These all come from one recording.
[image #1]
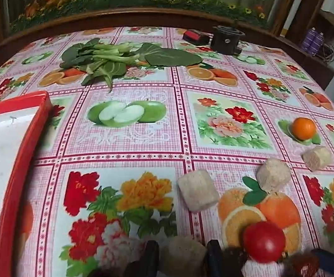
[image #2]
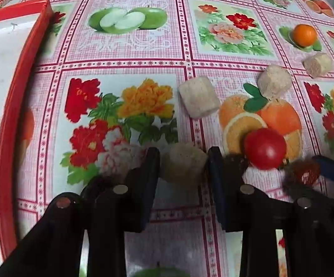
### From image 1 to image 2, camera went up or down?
Down

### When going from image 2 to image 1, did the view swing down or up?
Up

